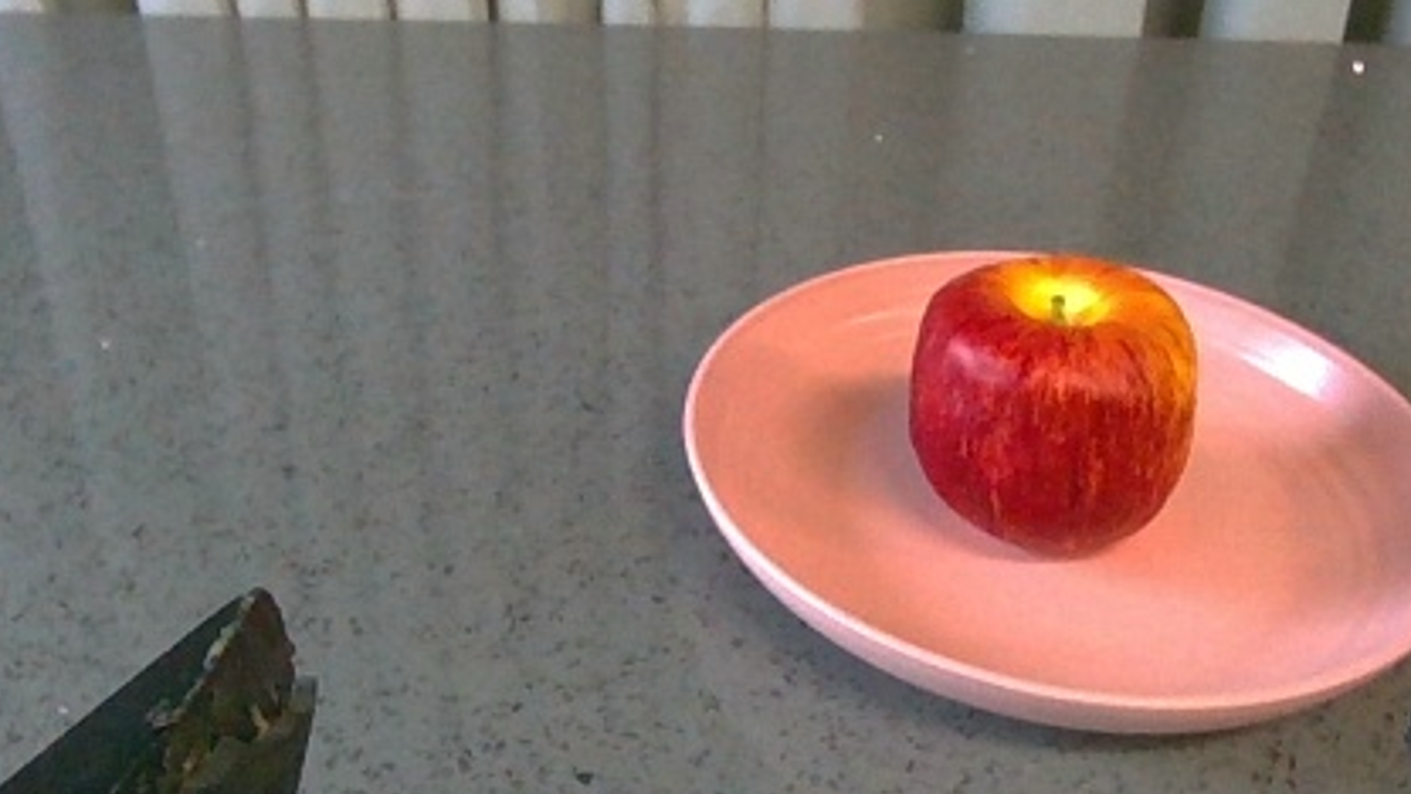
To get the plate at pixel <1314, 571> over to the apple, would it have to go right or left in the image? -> left
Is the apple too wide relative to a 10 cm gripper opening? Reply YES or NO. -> NO
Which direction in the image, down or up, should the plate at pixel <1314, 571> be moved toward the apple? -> up
